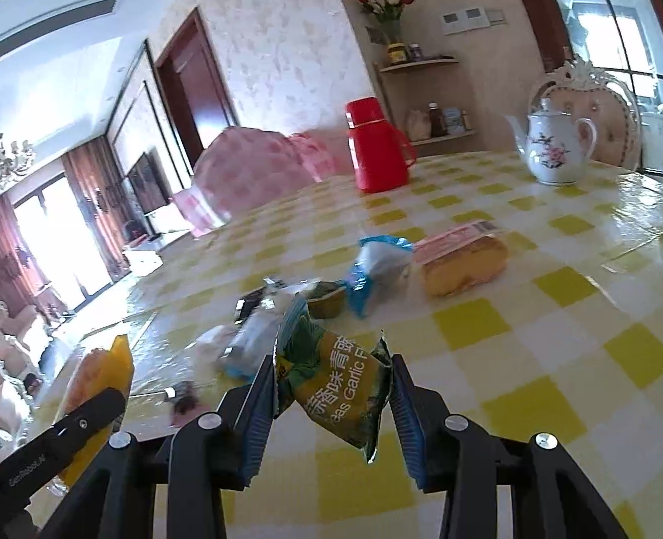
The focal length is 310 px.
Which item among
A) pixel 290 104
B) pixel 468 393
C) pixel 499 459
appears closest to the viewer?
pixel 499 459

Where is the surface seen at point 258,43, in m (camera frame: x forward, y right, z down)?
(1.327, -0.397, -1.253)

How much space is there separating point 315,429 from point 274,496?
5.8 centimetres

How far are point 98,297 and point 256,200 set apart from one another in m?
4.452

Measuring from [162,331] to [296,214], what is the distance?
0.451 metres

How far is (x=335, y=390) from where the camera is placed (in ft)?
0.323

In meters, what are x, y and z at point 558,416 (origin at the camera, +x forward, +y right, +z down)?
(0.136, 0.141, 0.089)

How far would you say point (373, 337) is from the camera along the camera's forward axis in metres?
0.269

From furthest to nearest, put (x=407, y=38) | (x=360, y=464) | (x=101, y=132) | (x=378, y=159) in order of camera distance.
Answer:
(x=101, y=132) → (x=407, y=38) → (x=378, y=159) → (x=360, y=464)

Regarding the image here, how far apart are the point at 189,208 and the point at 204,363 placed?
1.160 m

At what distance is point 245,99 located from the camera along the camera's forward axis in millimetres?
1629

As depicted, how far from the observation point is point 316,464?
168mm

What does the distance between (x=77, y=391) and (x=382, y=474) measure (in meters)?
0.198

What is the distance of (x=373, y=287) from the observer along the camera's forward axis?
300 mm

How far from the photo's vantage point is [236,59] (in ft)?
4.860

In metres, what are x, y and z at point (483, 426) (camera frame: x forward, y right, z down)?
(0.155, 0.094, 0.095)

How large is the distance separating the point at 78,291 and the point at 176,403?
5.420 meters

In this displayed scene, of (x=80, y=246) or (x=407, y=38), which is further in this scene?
(x=80, y=246)

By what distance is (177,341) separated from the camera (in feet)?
1.205

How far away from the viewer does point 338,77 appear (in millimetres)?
1210

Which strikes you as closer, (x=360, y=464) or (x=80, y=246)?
(x=360, y=464)

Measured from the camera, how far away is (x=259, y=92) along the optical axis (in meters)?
1.531

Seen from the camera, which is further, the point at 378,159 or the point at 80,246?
the point at 80,246
